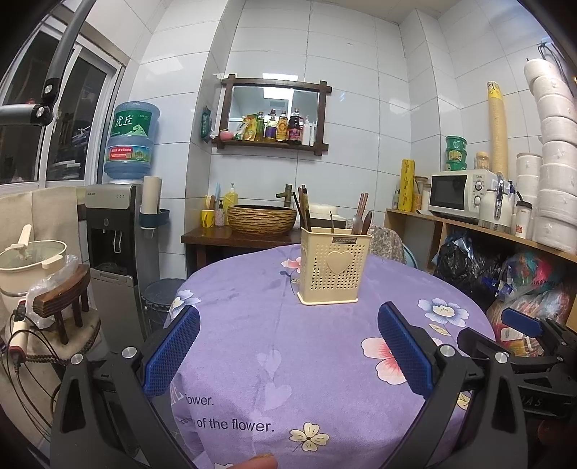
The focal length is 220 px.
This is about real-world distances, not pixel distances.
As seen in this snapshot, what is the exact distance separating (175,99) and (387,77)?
1.582 m

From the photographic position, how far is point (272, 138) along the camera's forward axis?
130.6cm

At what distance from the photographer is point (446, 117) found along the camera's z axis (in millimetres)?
1047

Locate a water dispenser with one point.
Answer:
(112, 231)

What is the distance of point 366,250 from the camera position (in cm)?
44.6

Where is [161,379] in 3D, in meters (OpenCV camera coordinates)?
(-0.050, 0.053, 0.063)

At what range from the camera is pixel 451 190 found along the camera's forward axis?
0.942 m

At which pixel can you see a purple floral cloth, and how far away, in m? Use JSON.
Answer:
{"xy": [289, 361], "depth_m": 0.278}

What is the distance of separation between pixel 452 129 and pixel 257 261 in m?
1.531

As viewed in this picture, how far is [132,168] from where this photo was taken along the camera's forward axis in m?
0.793

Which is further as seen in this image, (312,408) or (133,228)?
(133,228)

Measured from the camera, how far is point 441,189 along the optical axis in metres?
1.027

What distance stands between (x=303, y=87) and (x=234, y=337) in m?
1.565

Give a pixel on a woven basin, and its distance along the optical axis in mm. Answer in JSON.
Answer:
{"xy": [261, 218], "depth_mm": 1056}

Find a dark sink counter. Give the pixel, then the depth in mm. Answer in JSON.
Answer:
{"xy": [216, 238], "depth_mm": 1032}

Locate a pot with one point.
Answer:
(32, 260)

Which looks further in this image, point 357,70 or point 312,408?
point 357,70

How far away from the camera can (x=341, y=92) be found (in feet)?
4.361

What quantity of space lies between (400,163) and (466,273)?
106.4cm

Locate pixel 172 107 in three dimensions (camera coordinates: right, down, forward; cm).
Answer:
(-63.4, -73.1, 91.1)

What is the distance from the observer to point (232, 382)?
226 millimetres

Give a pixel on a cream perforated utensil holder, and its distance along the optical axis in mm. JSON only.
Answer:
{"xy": [334, 266], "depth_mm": 439}

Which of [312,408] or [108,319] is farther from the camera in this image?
[108,319]
